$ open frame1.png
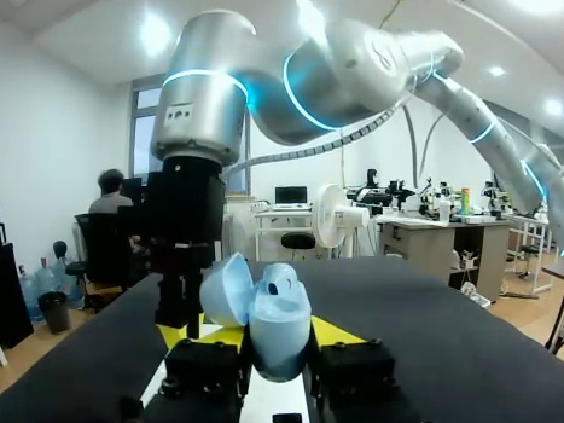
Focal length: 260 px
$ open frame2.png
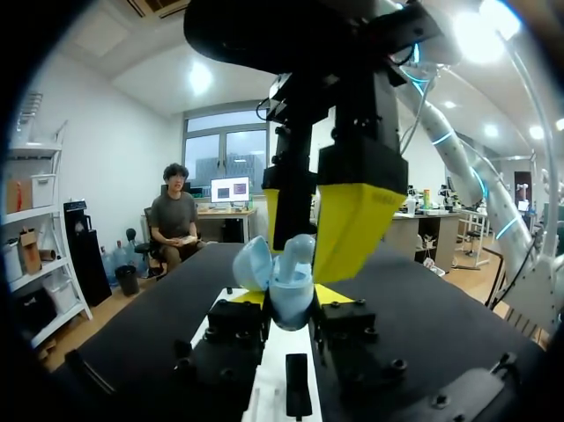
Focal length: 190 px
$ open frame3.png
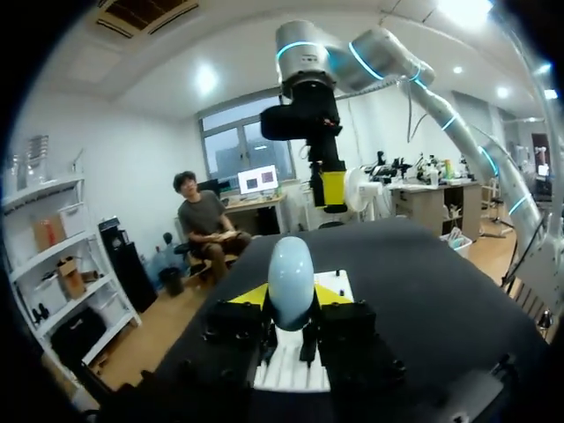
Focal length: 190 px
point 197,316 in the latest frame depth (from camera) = 328 millimeters
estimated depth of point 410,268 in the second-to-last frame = 390 millimeters
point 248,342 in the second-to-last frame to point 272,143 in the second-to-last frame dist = 3041 millimeters
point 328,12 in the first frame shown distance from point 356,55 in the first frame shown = 2338 millimeters
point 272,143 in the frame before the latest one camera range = 2841 millimeters
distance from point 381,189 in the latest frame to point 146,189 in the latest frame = 2631 millimeters
